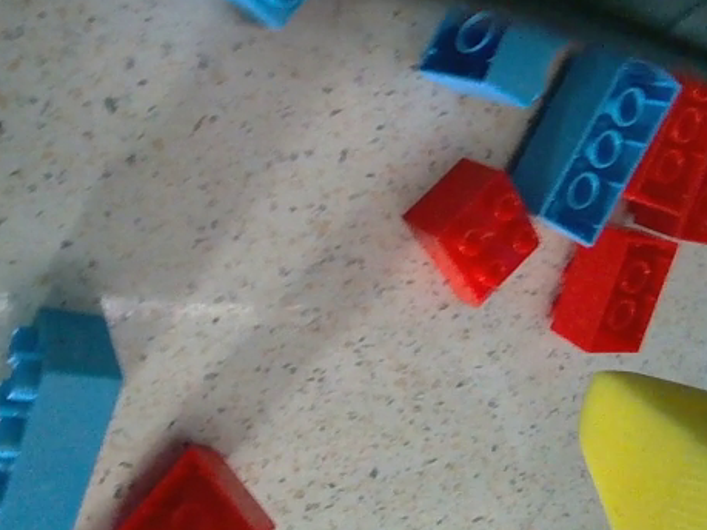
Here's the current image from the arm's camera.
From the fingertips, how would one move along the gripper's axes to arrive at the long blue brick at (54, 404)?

5.3 centimeters left, 3.8 centimeters down and 3.3 centimeters forward

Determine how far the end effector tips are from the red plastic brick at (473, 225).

11.9 centimeters

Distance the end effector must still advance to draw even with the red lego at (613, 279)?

11.7 centimeters

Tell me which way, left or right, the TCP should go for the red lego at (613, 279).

Right

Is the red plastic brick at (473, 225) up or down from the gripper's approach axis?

Down

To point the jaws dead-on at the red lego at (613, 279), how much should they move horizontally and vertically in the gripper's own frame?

12.5 centimeters right and 6.2 centimeters down

